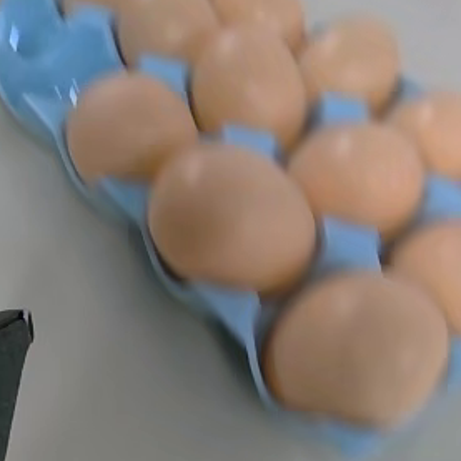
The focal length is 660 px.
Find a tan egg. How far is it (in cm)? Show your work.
Position in the image: (358, 345)
Edge pixels: (277, 321), (441, 376)
Apparent size = √((441 - 277)² + (376 - 321)²) = 173 px
Real size ≈ 4.3 cm
Depth = focal length × real size / apparent size = 660 × 4.3 / 173 = 16.4 cm
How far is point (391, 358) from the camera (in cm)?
16.6
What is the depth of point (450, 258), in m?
0.19
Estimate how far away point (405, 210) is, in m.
0.20
